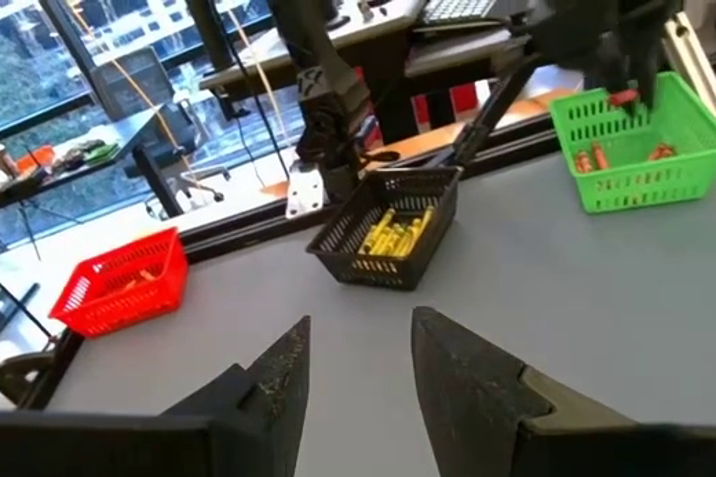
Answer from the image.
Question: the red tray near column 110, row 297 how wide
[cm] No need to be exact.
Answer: 16 cm

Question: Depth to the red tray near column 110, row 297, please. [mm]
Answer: 509 mm

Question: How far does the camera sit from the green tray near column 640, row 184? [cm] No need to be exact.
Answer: 38 cm

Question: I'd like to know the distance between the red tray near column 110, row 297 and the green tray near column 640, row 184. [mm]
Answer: 541 mm

